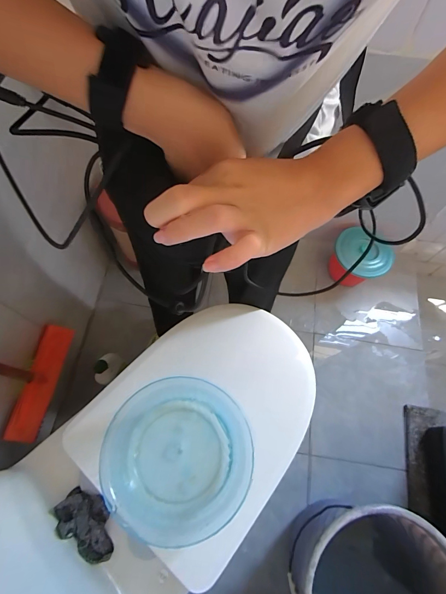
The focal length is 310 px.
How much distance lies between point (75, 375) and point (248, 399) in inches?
26.86

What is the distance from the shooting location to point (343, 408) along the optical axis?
107.6cm

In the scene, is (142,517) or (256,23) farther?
(142,517)

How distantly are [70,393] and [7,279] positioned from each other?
0.482 metres

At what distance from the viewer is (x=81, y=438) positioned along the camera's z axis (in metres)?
0.561

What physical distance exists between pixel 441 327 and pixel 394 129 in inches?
57.98

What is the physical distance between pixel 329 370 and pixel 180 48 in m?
1.104

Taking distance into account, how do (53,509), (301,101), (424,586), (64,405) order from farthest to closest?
(64,405) > (424,586) > (53,509) > (301,101)

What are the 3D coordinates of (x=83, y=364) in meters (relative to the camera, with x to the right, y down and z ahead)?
(-0.473, 0.230, 1.068)

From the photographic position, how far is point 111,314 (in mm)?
1117

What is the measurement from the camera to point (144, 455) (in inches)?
21.96

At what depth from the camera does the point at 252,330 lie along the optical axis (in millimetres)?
704

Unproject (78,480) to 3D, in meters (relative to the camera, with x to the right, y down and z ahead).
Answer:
(-0.273, 0.347, 0.592)

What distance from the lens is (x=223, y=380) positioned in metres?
0.669

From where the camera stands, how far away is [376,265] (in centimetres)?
113.6

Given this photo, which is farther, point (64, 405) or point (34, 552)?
point (64, 405)

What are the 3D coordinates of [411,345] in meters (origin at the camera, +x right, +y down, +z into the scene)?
(0.686, 0.176, 1.140)

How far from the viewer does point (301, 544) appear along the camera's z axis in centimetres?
73.4

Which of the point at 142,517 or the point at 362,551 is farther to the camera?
the point at 362,551

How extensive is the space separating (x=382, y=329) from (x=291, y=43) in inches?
46.51

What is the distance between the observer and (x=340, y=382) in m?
1.114

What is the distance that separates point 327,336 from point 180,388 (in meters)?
0.769

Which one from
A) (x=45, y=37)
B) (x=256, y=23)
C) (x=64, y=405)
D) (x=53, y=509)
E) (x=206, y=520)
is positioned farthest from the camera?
(x=64, y=405)
